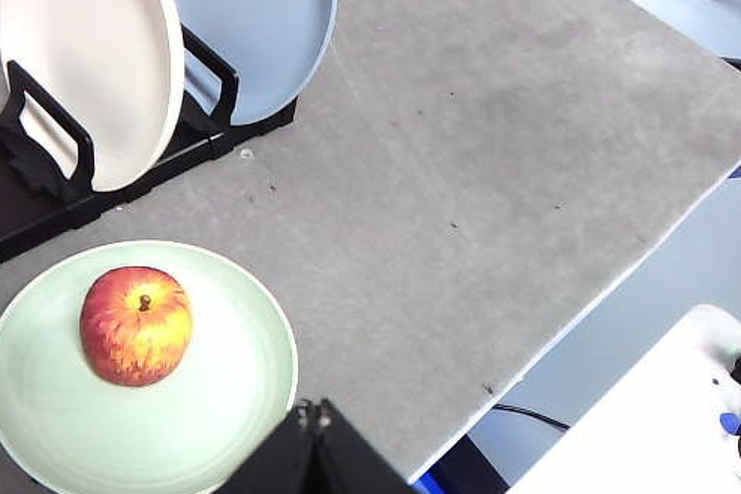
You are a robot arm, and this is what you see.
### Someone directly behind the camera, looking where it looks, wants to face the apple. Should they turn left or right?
left

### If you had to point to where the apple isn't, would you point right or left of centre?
right

